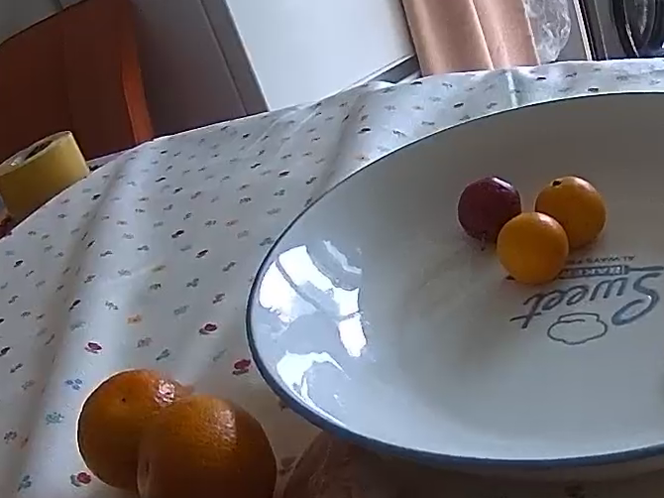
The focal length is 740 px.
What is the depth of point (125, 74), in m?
1.04
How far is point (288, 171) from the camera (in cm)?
43.9
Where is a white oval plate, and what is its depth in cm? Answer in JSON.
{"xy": [390, 330], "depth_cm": 25.1}
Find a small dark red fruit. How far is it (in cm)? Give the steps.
Position in the image: (490, 200)
Edge pixels: (465, 232), (507, 182)
Size in the image = √((507 - 465)² + (232 - 182)²) = 65 px
Actual size ≈ 2.5 cm
Distance from the camera = focal length · actual size / size in the image = 740 · 2.5 / 65 = 28.5 cm
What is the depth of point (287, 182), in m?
0.42
